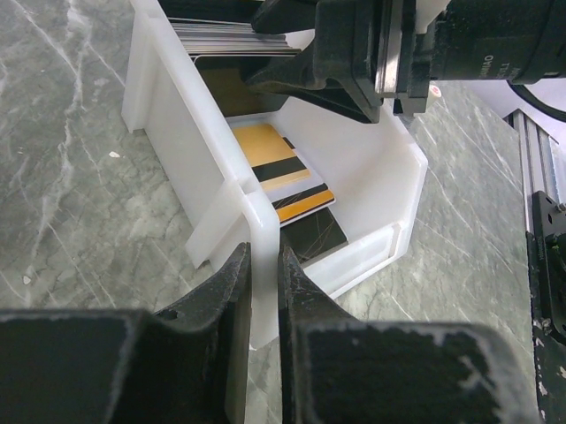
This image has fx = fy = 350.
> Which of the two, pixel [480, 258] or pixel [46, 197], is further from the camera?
The more distant is pixel [480, 258].
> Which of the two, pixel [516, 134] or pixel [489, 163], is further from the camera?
The more distant is pixel [516, 134].
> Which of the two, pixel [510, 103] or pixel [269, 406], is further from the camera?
The more distant is pixel [510, 103].
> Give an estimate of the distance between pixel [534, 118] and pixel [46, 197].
They're about 0.669 m apart.
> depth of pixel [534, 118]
The camera is 0.555 m from pixel [534, 118].
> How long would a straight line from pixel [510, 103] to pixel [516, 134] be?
Roughly 0.071 m in a straight line.
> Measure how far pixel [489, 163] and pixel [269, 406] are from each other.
My estimate is 0.389 m.
